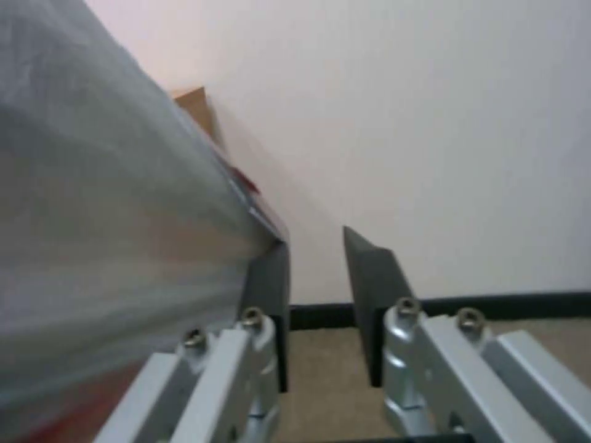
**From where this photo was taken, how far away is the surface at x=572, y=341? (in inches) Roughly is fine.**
Roughly 25 inches.

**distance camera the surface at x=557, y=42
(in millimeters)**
Roughly 494 millimeters.

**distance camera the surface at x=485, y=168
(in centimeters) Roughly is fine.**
Roughly 57 centimeters.

